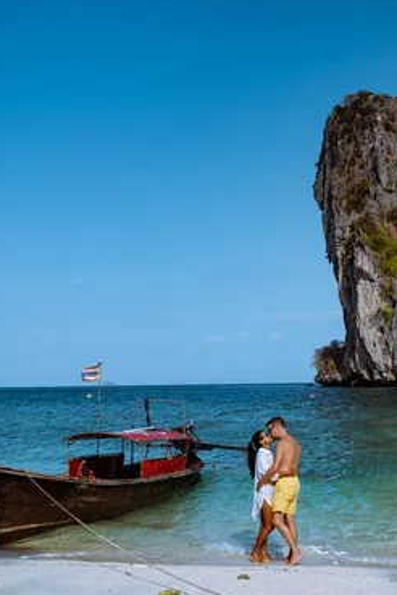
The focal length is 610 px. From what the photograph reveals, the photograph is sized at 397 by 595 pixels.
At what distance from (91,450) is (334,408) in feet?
79.5

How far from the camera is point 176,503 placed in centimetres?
1408

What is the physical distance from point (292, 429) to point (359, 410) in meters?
12.5

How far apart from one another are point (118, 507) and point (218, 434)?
1885 cm

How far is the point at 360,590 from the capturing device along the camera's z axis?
640 cm

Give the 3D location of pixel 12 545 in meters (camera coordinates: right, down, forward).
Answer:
(-3.33, 4.44, 10.74)

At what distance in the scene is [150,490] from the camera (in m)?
13.5

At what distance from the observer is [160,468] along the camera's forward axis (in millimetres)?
14825

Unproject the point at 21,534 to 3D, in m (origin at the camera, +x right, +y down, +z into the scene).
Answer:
(-3.19, 4.30, 10.89)

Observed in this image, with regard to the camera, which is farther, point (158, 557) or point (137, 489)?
point (137, 489)

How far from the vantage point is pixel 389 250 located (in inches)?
3058

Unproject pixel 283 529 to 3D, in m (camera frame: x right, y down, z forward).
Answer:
(1.19, 3.28, 8.27)

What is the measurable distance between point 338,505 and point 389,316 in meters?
66.9

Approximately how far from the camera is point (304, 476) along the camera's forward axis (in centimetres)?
1710

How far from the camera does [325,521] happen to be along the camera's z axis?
39.0 feet

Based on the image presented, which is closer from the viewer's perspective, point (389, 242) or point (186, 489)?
point (186, 489)

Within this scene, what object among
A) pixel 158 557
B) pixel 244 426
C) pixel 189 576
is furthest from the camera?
pixel 244 426

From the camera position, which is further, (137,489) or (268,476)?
(137,489)

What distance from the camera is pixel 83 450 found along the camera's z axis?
26419 millimetres

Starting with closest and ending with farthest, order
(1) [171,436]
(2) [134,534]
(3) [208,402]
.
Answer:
(2) [134,534], (1) [171,436], (3) [208,402]

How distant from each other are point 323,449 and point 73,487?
1415 centimetres

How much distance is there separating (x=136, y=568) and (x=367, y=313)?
241ft

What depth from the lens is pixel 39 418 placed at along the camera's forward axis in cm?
4575
